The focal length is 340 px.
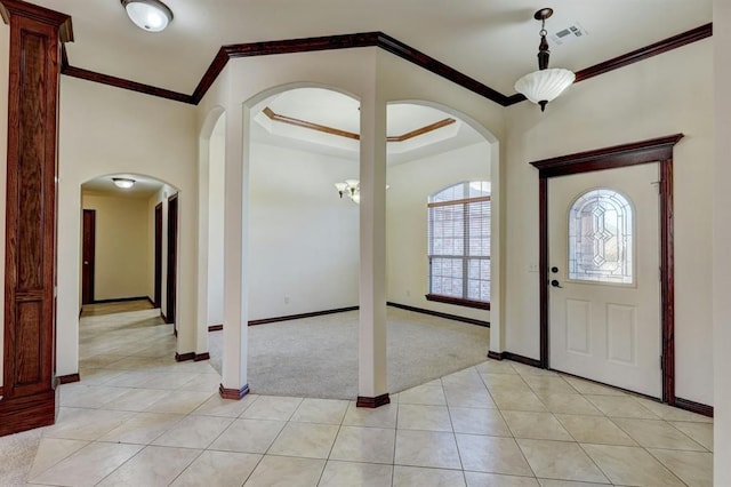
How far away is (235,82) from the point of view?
9.84 feet

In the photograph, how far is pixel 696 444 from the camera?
2.26 meters

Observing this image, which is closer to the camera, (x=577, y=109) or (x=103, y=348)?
(x=577, y=109)

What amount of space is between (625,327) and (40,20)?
542cm

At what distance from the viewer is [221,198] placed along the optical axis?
5246 mm

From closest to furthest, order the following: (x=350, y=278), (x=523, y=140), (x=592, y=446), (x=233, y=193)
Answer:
(x=592, y=446) → (x=233, y=193) → (x=523, y=140) → (x=350, y=278)

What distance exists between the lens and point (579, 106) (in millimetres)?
3354

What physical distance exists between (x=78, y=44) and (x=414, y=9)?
2.89m

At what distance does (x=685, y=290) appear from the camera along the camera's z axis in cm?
273

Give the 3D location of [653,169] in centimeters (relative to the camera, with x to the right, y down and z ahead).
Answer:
(249, -64, 292)

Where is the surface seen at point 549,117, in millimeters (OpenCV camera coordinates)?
(1955, -1338, 3580)

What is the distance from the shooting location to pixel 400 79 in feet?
9.66

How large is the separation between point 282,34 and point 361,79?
74 centimetres

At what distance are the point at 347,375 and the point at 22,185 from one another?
3.08 meters

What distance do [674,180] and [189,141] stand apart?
4.79m

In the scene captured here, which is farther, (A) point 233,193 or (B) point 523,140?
(B) point 523,140

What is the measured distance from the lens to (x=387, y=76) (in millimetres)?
2854

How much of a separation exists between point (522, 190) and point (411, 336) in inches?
98.0

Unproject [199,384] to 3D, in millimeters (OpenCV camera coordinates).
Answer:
(-1586, 1346, 3225)

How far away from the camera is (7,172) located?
242 cm

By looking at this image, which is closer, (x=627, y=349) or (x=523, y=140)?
(x=627, y=349)

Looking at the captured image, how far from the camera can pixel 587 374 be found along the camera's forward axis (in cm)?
333

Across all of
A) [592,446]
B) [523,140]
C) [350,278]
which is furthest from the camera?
[350,278]
